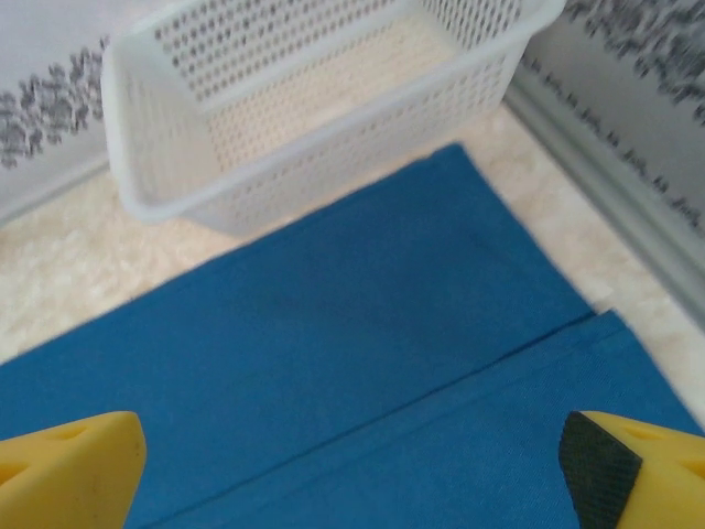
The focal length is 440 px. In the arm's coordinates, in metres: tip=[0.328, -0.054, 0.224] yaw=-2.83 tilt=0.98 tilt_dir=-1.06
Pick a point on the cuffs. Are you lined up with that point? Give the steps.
Cuffs: at (552, 298)
Going straight down, the gripper lands at: (446, 479)
Gap right in the picture ≈ 0.086 m
Gap up in the picture ≈ 0.113 m
Picture right, in the arm's axes = (cos(yaw), sin(yaw)) = (cos(-2.83), sin(-2.83)) = (-0.952, -0.307)
Picture up, in the arm's axes = (-sin(yaw), cos(yaw)) = (0.307, -0.952)
Move = gap right · picture right + gap up · picture up = 0.086 · (-0.952, -0.307) + 0.113 · (0.307, -0.952) = (-0.047, -0.134) m
Target = tip + move = (0.328, -0.054) + (-0.047, -0.134) = (0.281, -0.188) m
Distance to move = √((-0.047)² + (-0.134)²) = 0.142 m
Lined up (within 0.02 m)? 0.142 ≥ 0.02, so no
